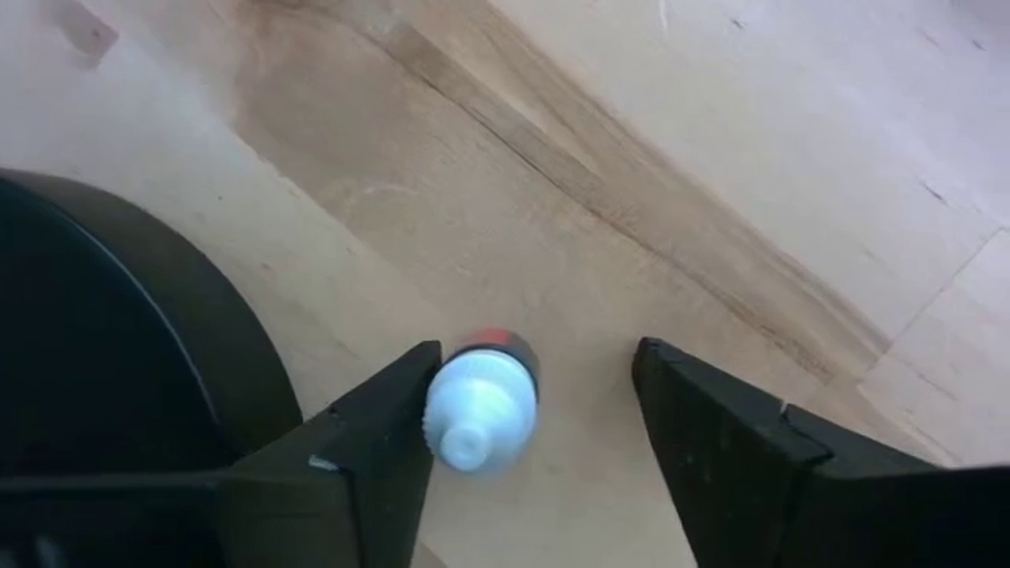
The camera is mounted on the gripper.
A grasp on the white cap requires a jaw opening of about 16 millimetres.
